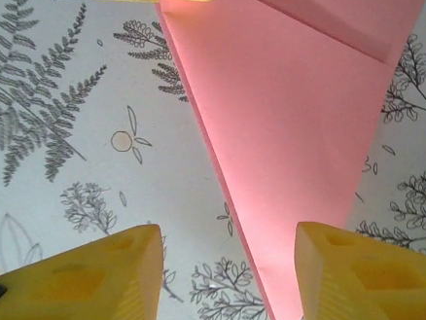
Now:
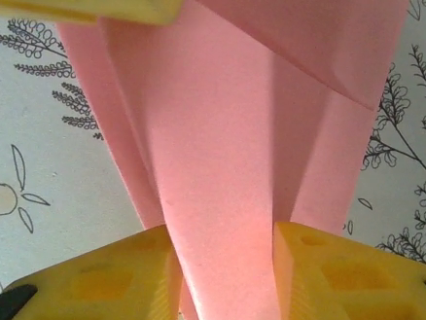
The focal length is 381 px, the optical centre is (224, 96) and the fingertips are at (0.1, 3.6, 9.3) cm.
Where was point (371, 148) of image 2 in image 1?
[394, 105]
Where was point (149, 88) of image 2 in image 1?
[203, 57]
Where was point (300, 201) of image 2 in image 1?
[328, 145]
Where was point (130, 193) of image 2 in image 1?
[203, 137]
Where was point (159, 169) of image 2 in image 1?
[213, 120]
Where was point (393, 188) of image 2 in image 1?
[415, 138]
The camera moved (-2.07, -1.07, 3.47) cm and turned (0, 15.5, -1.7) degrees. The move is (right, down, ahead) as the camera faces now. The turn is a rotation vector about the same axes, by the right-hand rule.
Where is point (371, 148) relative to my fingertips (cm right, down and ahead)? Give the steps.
Match in image 1: (394, 105)
Lens distortion: small
Without the rotation = (394, 105) rotated by (0, -15.5, 1.7) degrees = (281, 108)
Disparity in x = 281 - 371 = -90 px
Pixels from centre = 281 - 224 = 57 px
Depth = (focal length * move right - pixels from centre * move ahead) / disparity = (381 * (-2.07) - 57 * 3.47) / (-90) = (-788.67 - 197.79) / (-90) = -986.46 / (-90) = 11.0 cm
Right of the camera = (x - centre x) * depth / focal length = (371 - 224) * 11.0 / 381 = 4.2 cm
Down from the camera = (y - centre y) * depth / focal length = (148 - 96) * 11.0 / 381 = 1.5 cm
Offset = (right, down, depth) - fingertips = (4.2, 1.5, 11.0) - (0.1, 3.6, 9.3) = (4.1, -2.1, 1.7) cm
Would the fingertips close on that exact spot? no
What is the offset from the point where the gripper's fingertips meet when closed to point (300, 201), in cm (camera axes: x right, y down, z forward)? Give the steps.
Match in image 1: (328, 145)
Lens distortion: small
Without the rotation = (328, 145) rotated by (0, -15.5, 1.7) degrees = (221, 145)
Disparity in x = 221 - 300 = -79 px
Pixels from centre = 221 - 224 = -3 px
Depth = (focal length * move right - pixels from centre * move ahead) / disparity = (381 * (-2.07) - (-3) * 3.47) / (-79) = (-788.67 - (-10.41)) / (-79) = -778.26 / (-79) = 9.9 cm
Right of the camera = (x - centre x) * depth / focal length = (300 - 224) * 9.9 / 381 = 2.0 cm
Down from the camera = (y - centre y) * depth / focal length = (201 - 96) * 9.9 / 381 = 2.7 cm
Offset = (right, down, depth) - fingertips = (2.0, 2.7, 9.9) - (0.1, 3.6, 9.3) = (1.9, -0.9, 0.6) cm
Would the fingertips close on that exact spot? maybe
